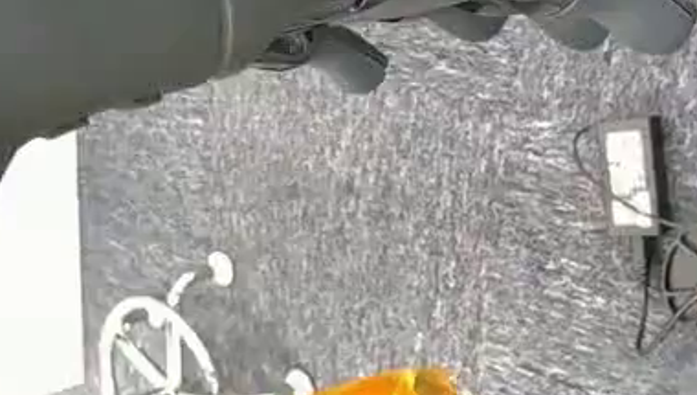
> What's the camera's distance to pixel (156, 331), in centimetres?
Estimated at 114.0 centimetres.
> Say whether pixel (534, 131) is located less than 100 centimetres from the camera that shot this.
yes
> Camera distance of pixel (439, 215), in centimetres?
Roughly 84.5 centimetres.
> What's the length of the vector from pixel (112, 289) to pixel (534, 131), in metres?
Straight line: 0.797 metres.
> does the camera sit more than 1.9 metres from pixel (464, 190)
no
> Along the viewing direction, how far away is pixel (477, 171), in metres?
Around 0.803 metres.
